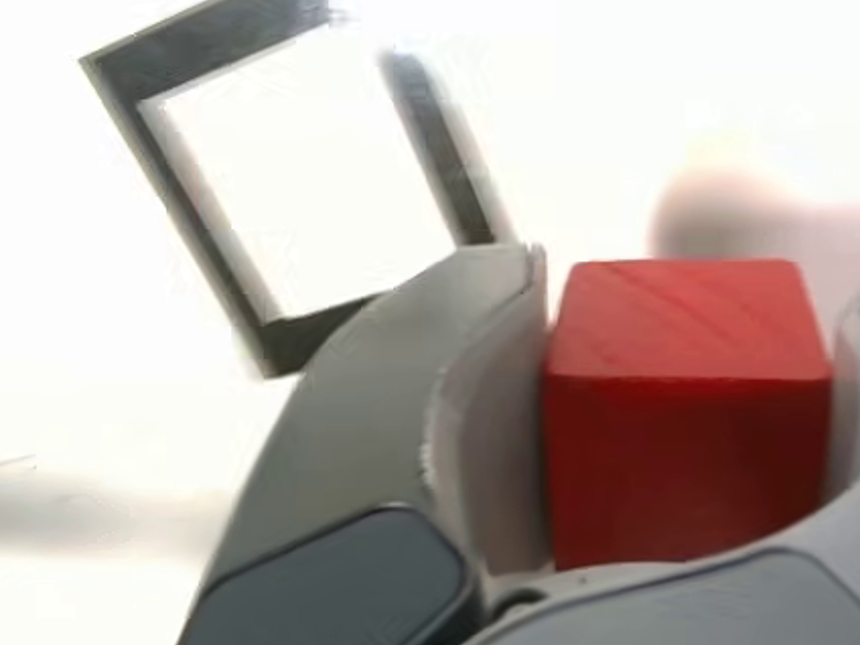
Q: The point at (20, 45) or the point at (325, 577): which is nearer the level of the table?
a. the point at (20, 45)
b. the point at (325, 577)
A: a.
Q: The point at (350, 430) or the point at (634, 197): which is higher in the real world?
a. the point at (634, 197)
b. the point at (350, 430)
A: b.
